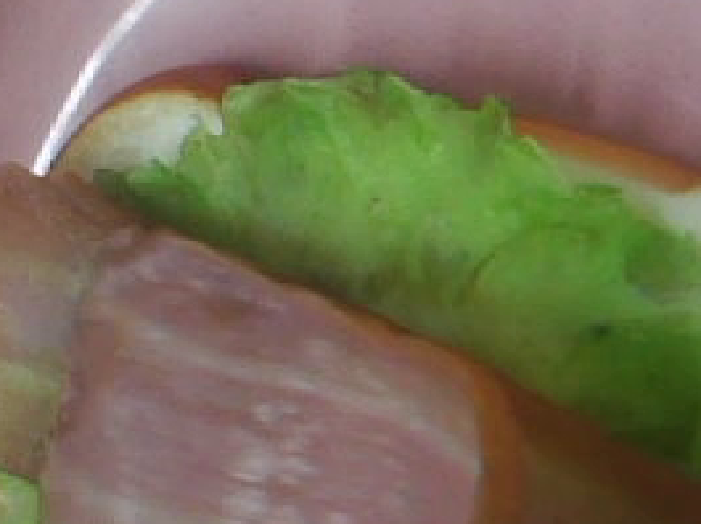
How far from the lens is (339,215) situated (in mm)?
177

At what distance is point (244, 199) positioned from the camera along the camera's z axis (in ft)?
0.60

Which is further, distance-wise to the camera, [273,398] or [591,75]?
[591,75]

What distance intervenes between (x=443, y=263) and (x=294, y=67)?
4.7 cm

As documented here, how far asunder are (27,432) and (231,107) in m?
0.06

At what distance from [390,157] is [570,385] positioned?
0.127ft

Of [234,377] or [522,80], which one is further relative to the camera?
[522,80]

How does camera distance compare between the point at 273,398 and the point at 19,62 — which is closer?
the point at 273,398

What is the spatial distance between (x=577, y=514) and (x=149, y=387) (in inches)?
2.14

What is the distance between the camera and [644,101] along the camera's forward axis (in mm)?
182

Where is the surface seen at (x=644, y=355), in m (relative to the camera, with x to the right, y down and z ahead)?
(0.035, 0.011, 0.156)

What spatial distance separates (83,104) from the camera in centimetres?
21.1

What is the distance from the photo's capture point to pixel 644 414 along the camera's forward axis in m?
0.15

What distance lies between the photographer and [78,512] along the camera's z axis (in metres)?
0.17

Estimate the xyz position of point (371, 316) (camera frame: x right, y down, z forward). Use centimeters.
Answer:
(0.3, 0.7, 15.8)

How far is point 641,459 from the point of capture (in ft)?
0.49

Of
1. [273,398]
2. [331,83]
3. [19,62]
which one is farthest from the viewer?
[19,62]

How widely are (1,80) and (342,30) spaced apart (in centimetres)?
5.3

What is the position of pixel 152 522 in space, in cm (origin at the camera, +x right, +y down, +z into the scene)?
(-2.4, 3.2, 16.3)

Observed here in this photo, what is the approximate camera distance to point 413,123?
0.17 meters

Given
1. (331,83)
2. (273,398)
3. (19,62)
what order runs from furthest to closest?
(19,62) → (331,83) → (273,398)

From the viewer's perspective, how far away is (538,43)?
0.615 feet

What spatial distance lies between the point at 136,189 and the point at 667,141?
74 millimetres
